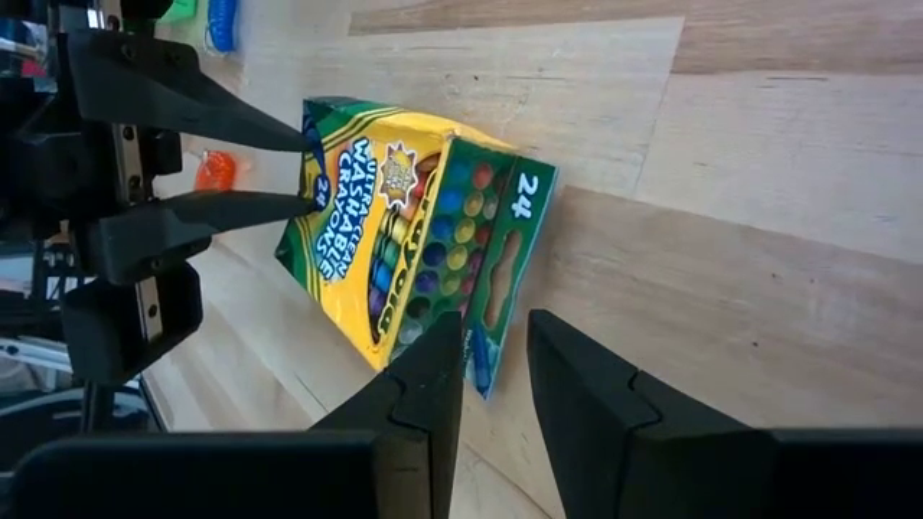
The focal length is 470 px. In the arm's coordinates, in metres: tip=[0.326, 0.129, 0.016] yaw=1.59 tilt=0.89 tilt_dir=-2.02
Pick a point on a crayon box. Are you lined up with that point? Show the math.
Crayon box: at (408, 251)
Spot straight below the gripper: (569, 325)
Error right in the picture ≈ -0.035 m
Error up in the picture ≈ 0.020 m
Picture right, in the arm's axes = (cos(yaw), sin(yaw)) = (cos(1.59), sin(1.59)) = (-0.019, 1.000)
Picture up, in the arm's axes = (-sin(yaw), cos(yaw)) = (-1.000, -0.019)
Move = error right * picture right + error up * picture up = -0.035 * (-0.019, 1.000) + 0.020 * (-1.000, -0.019) = (-0.019, -0.035) m
Goal = tip + move = (0.326, 0.129) + (-0.019, -0.035) = (0.307, 0.094) m
Length of the move = sqrt((-0.019)^2 + (-0.035)^2) = 0.040 m
Lined up (within 0.02 m)? 0.040 >= 0.02, so no
